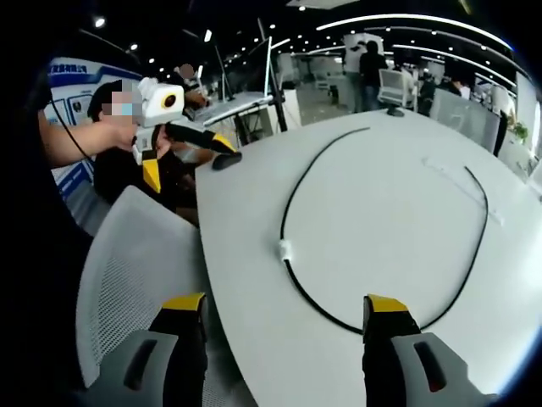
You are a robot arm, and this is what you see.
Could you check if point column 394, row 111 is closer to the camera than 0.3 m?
no

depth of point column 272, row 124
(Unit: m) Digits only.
1.906

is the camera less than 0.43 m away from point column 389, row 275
yes

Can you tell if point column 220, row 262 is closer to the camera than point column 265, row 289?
no

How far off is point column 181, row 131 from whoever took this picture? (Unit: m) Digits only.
0.254

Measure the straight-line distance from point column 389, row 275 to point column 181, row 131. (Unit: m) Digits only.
0.393

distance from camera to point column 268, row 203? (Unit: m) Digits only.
0.362

